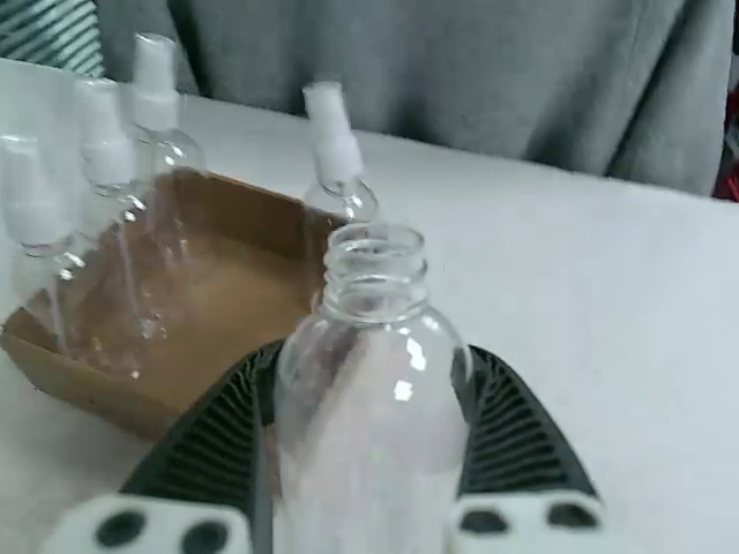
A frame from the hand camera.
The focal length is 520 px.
At what distance from the camera does the spot at pixel column 282, row 357 appear? Give it in millimetres. Roughly is fine. Write numbers in words.
Answer: one hundred twenty-one millimetres
What's the 3D distance the spot at pixel column 140, row 372 to the spot at pixel column 282, row 357? Give it in millimetres. Roughly is fine. Write numbers in words.
Answer: two hundred twelve millimetres
Please give distance of the spot at pixel column 702, row 470 from the spot at pixel column 500, row 238. Give it in millimetres. Roughly is fine. Write numbers in words.
Answer: two hundred two millimetres
How much is the distance from the spot at pixel column 103, row 394 to the spot at pixel column 350, row 58? Give it in millimetres. Roughly is fine. Write numbers in words.
Answer: three hundred thirty-three millimetres
The spot at pixel column 702, row 470 or the spot at pixel column 703, row 77: which one is farther away from the camera?
Answer: the spot at pixel column 703, row 77
Would you say the spot at pixel column 140, row 372 lies more than 200 millimetres from where the camera is? Answer yes or no.
Answer: yes
How far is the spot at pixel column 103, row 394 from me, looking through this camera? Give it in millimetres. Roughly is fine. Write numbers in words.
Answer: two hundred forty-seven millimetres
